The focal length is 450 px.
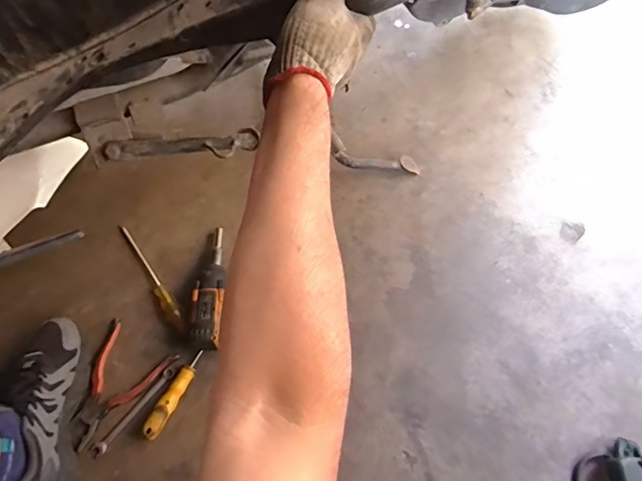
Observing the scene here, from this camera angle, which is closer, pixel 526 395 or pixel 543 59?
pixel 526 395

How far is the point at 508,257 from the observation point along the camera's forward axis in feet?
2.707

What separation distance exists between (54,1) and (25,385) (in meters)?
0.484

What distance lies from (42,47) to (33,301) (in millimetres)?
445

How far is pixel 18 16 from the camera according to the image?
45.5 centimetres

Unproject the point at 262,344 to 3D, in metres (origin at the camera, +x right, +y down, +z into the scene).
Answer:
(-0.036, 0.064, 0.274)

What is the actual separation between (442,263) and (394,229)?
0.108 metres

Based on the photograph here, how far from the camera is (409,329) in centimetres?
76.2

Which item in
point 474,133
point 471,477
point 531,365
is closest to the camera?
point 471,477

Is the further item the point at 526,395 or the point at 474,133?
the point at 474,133

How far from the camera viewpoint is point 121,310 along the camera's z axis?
75.8cm

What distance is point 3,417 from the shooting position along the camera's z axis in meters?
0.561

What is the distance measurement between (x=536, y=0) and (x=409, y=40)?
34.2cm

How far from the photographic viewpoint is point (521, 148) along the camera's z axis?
0.902m

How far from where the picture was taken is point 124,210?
829 mm

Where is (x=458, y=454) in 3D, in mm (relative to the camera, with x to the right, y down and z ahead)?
(213, 332, 691)

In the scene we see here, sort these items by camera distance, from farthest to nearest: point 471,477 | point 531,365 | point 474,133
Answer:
point 474,133
point 531,365
point 471,477

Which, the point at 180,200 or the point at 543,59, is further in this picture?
the point at 543,59

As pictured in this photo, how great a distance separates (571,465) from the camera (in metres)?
0.705

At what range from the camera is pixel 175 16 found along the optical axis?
1.529 feet

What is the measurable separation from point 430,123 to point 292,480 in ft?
2.692

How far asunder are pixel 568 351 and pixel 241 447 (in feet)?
2.339

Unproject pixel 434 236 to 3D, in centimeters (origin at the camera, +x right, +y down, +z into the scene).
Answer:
(21.0, -0.7, 82.6)
